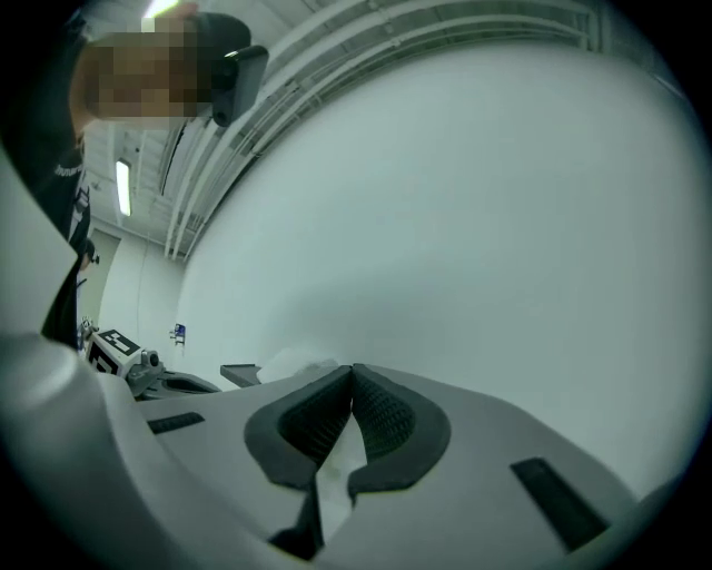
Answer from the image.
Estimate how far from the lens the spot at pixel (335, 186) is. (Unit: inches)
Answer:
15.6 in
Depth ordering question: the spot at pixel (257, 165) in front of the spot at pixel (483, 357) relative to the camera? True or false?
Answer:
False
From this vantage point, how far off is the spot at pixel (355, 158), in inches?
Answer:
15.4 in
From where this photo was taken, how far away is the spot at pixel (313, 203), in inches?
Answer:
16.9 in
